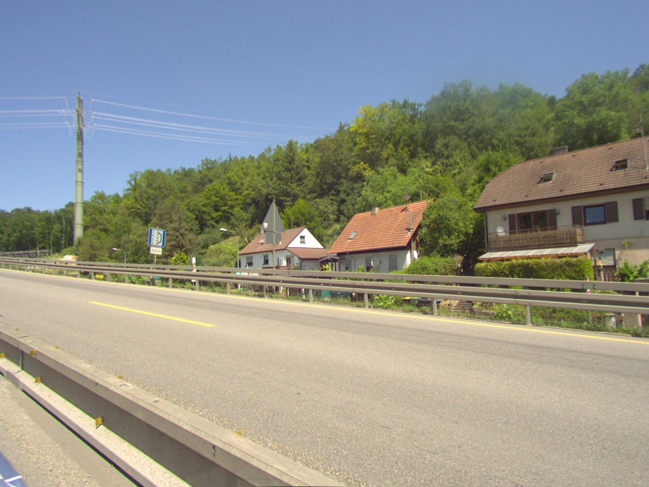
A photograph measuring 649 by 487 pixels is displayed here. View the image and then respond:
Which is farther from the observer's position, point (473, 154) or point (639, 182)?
point (473, 154)

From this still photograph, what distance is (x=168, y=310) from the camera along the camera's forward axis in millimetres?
10061

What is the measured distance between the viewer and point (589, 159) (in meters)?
28.5

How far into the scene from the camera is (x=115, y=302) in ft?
38.5

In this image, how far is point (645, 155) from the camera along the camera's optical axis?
1025 inches

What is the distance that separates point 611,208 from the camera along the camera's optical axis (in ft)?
82.3

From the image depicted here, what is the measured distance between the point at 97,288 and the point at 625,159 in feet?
101

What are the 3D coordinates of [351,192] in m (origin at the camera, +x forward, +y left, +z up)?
(76.39, -4.96, 9.27)

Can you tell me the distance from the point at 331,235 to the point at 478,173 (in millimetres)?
27652

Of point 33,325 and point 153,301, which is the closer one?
point 33,325

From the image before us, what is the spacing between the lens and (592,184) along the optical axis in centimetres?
2605

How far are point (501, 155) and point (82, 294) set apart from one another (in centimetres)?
4734

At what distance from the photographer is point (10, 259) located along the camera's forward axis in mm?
31660

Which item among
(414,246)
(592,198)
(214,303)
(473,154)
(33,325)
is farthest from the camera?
(473,154)

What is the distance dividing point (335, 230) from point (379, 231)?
24747 mm

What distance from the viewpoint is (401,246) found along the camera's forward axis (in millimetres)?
36005

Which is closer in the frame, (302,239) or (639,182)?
(639,182)

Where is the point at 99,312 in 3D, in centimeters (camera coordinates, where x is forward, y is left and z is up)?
(959, 549, -164)

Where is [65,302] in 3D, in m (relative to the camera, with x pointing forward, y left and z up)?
(11.54, 7.64, -1.69)

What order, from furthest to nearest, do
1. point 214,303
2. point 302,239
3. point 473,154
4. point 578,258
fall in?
1. point 473,154
2. point 302,239
3. point 578,258
4. point 214,303

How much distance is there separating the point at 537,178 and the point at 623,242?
7.18 metres

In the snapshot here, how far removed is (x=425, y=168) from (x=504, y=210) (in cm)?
3671

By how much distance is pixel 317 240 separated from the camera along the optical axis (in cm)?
5457
